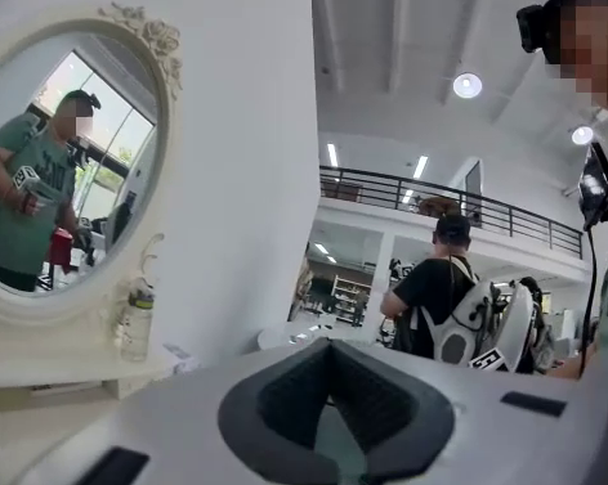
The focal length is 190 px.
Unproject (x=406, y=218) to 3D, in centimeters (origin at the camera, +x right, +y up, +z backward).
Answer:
(198.9, 48.8, -346.1)

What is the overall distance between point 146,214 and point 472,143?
6.338 metres

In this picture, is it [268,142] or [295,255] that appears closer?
[268,142]

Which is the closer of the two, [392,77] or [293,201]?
[293,201]

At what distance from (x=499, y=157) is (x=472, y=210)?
2244mm

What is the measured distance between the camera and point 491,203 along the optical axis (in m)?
3.192

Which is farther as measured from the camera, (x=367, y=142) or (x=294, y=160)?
(x=367, y=142)

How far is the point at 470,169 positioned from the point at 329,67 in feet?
15.209

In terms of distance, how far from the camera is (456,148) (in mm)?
3974

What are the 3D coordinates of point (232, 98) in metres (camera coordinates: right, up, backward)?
(-0.269, 0.518, -0.600)

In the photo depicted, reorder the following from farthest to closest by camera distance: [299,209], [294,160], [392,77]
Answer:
1. [392,77]
2. [299,209]
3. [294,160]

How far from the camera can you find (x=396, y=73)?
3486 millimetres

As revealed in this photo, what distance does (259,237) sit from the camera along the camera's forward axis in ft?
3.414

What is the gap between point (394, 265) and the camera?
349.7cm

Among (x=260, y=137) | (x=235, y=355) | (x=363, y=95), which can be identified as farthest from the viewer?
(x=363, y=95)

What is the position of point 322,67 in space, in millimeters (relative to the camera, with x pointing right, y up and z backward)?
(350, 4396, -3895)

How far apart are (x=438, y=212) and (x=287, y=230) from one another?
375.2 cm

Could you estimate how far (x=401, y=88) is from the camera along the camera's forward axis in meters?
3.765

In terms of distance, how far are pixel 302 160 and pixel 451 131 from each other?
5089 mm

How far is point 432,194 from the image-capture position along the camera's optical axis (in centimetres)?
369.8

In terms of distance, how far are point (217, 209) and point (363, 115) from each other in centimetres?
535.3

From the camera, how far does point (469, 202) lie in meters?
3.344

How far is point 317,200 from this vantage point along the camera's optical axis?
1.992 meters
